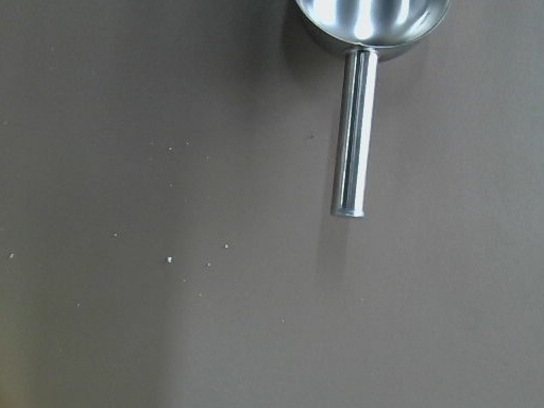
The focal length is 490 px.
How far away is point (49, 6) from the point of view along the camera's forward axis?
0.32 m

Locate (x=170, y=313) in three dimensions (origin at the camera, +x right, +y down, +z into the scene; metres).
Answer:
(-0.065, 0.071, 0.320)

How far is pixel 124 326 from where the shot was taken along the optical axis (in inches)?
12.56

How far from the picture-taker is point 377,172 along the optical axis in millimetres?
322

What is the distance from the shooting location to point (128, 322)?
319 millimetres

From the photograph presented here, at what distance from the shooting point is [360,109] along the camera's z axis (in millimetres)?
271

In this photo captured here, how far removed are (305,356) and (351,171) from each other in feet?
0.43

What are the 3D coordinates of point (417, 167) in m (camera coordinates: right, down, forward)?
(0.096, -0.024, 0.323)

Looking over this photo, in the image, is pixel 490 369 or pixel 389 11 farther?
pixel 490 369

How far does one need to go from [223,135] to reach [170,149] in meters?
0.04

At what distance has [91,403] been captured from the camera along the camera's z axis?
0.32 meters

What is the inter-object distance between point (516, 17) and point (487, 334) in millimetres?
214

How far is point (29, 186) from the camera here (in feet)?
1.04

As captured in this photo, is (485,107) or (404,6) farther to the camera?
(485,107)

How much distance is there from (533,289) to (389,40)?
19.2 cm

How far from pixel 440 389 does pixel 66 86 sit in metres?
0.31

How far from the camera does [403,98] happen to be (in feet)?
1.06

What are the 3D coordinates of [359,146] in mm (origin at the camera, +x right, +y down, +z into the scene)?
(48, -32, 268)

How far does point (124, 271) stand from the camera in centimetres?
31.9

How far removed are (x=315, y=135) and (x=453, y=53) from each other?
0.11 meters
